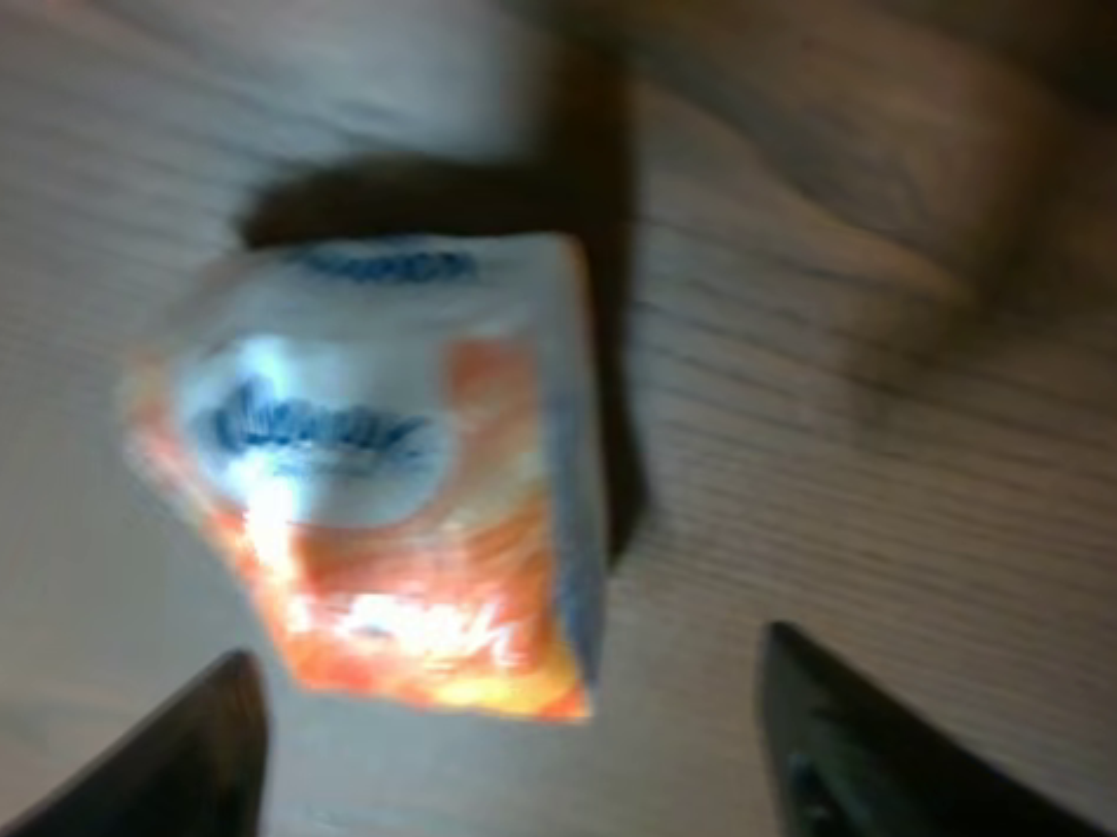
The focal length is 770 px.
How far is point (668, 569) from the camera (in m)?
0.136
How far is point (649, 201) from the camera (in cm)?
9.4
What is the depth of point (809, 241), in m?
0.093
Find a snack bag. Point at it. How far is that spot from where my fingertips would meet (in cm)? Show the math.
Where the fingertips would meet: at (491, 702), depth: about 9.5 cm
Snack bag: at (361, 413), depth: about 8.4 cm
Ahead = object depth - fingertip depth = 8.4 - 9.5 = -1.1 cm
Right of the fingertips: about -1.4 cm
Down from the fingertips: about -3.6 cm
Straight-line distance = sqrt(ahead^2 + right^2 + down^2) = sqrt((-1.1)^2 + (-1.4)^2 + (-3.6)^2) = 4.0 cm
